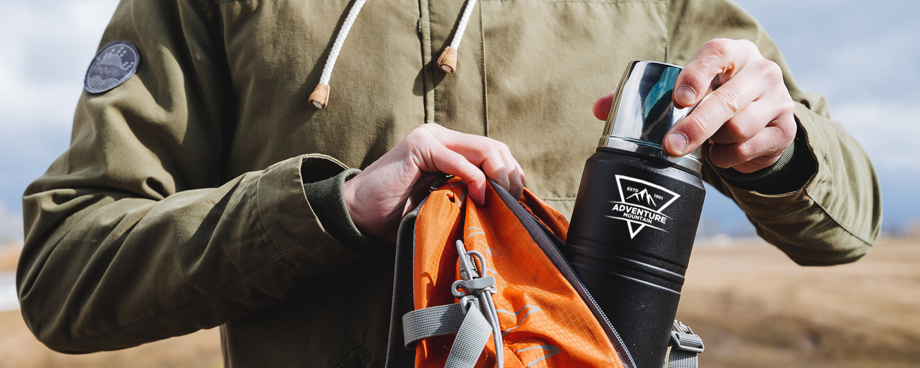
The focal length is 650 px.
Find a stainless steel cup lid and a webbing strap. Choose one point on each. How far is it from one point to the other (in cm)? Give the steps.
Stainless steel cup lid: pixel (647, 113), depth ≈ 50.2 cm
Webbing strap: pixel (432, 322), depth ≈ 46.8 cm
Difference across the image ≈ 22.4 cm
Depth difference = 50.2 - 46.8 = 3.4 cm
Distance = sqrt(difference across the image^2 + depth difference^2) = sqrt(22.4^2 + 3.4^2) = 22.7 cm
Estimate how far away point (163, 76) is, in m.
0.702
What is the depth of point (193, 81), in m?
0.720
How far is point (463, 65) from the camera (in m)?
0.690
